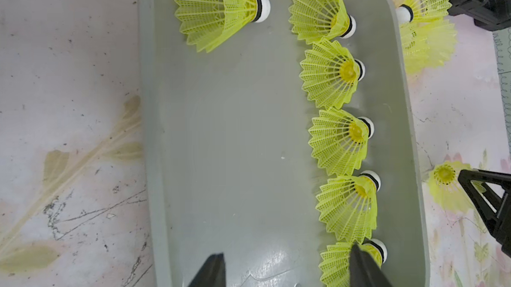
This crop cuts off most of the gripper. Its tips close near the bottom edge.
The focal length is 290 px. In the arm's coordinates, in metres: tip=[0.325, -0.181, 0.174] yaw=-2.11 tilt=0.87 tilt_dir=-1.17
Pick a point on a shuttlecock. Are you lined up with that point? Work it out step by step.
Shuttlecock: pixel (216, 4)
Where the gripper would land, going straight down: (173, 213)
Error right in the picture ≈ 0.010 m
Error up in the picture ≈ 0.143 m
Picture right, in the arm's axes = (cos(yaw), sin(yaw)) = (cos(-2.11), sin(-2.11)) = (-0.513, -0.858)
Picture up, in the arm's axes = (-sin(yaw), cos(yaw)) = (0.858, -0.513)
Move = error right × picture right + error up × picture up = 0.010 × (-0.513, -0.858) + 0.143 × (0.858, -0.513) = (0.118, -0.082) m
New position = tip + move = (0.325, -0.181) + (0.118, -0.082) = (0.443, -0.263) m
Distance to move = √(0.118² + (-0.082)²) = 0.144 m
Lined up (within 0.02 m)? 0.144 ≥ 0.02, so no
